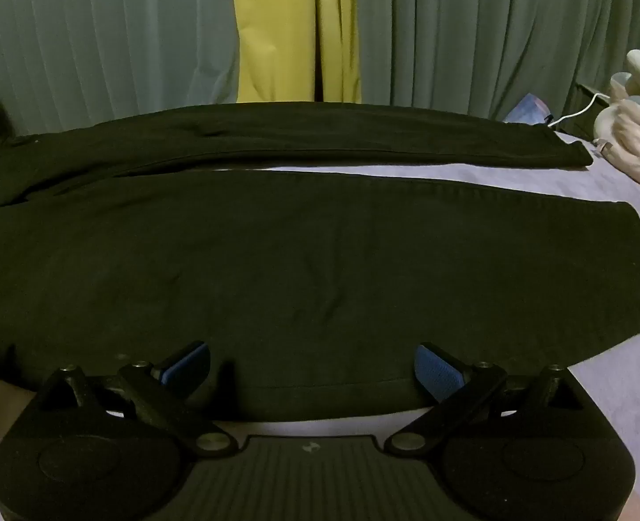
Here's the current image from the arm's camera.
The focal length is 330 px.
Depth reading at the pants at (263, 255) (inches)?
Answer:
Approximately 7.4 inches.
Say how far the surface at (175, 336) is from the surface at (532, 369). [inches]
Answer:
Approximately 7.2 inches.
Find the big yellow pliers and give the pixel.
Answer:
No big yellow pliers in this image.
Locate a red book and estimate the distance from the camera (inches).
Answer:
Not found.
